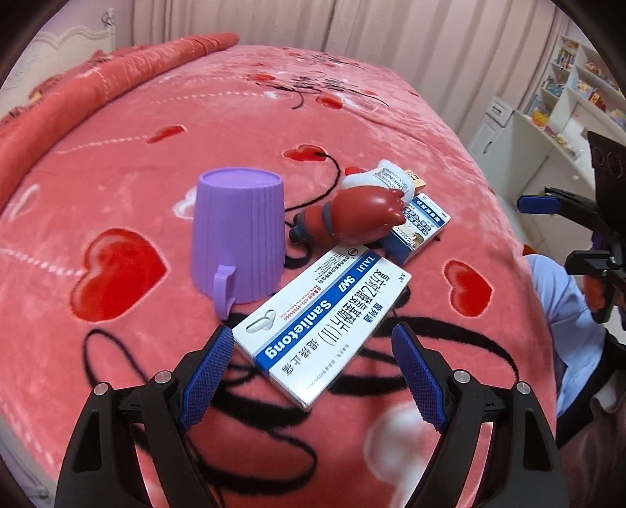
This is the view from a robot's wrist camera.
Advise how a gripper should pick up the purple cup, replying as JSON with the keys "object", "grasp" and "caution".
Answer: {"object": "purple cup", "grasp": "close the jaws gently around opposite sides of the body, clear of the handle", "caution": "avoid knocking the items beside it or snagging the soft blanket"}
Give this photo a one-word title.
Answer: Bedtop
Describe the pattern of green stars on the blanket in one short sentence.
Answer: The blanket has no green star pattern; it is decorated with hearts in red and white, along with black line designs.
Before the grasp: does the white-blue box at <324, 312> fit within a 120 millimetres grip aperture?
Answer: Yes.
